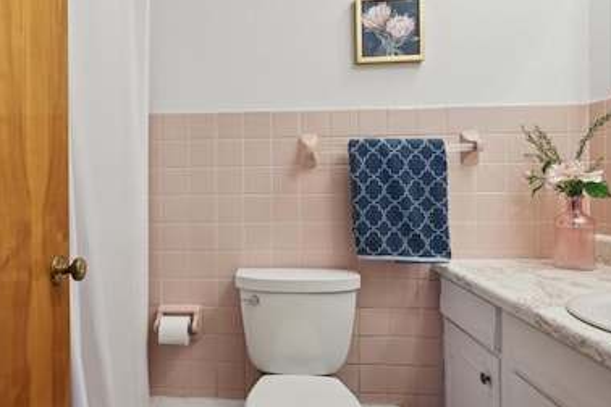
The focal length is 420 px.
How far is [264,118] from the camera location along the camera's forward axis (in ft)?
5.29

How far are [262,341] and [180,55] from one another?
3.66ft

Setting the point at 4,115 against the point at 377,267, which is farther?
the point at 377,267

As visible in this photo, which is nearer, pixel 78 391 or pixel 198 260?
pixel 78 391

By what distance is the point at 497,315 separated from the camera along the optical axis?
4.18ft

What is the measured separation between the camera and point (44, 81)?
2.32 ft

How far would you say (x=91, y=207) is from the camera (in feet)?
3.41

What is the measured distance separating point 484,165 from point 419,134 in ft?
0.86

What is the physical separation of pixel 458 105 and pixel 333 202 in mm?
585

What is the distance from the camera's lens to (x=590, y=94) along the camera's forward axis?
5.58ft

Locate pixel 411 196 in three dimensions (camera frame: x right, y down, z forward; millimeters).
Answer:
(354, -30, 1556)

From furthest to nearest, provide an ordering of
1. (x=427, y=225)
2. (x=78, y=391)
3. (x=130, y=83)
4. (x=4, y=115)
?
(x=427, y=225) > (x=130, y=83) > (x=78, y=391) > (x=4, y=115)

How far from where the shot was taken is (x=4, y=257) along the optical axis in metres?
0.61

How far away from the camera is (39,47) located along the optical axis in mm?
688

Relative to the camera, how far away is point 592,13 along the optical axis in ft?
5.51

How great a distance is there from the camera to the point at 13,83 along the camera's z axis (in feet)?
2.02

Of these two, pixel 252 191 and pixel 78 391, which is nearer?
pixel 78 391

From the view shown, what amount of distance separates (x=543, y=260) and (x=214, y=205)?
1.22m

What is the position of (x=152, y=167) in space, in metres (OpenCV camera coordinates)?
(-0.61, -0.15, 1.59)

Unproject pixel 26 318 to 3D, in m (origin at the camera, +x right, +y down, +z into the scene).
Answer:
(-0.48, 0.20, 0.67)

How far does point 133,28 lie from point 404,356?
1550 mm

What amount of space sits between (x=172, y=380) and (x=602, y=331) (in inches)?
54.1

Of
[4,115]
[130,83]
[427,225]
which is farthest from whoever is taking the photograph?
[427,225]
